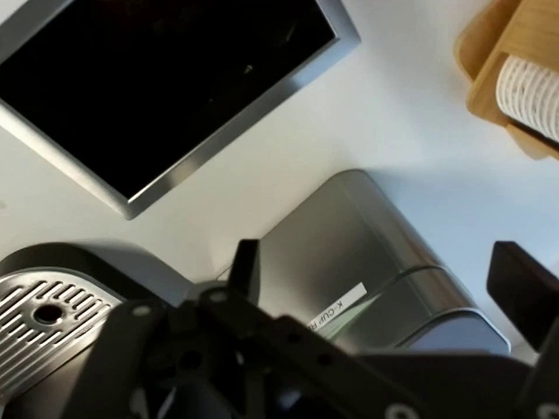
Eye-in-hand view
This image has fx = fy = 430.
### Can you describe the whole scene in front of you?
I'm looking down at a white surface with a metallic container carrying a printed label near my gripper. A dark rectangular panel in a silver frame is at the upper left, and a slotted metal plate is at the lower left. At the upper right, a holder contains a stack of white, ridged items.

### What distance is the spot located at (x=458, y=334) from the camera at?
31.4 cm

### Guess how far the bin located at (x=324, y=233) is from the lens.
43.3 cm

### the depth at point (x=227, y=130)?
41.8 cm

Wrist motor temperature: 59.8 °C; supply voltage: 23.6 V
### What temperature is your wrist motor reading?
My wrist motor is reading 59.8 °C.

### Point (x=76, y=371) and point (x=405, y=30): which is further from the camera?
point (x=76, y=371)

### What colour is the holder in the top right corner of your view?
Light wood brown

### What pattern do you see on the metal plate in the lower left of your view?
It has rows of parallel slots with a round hole among them.

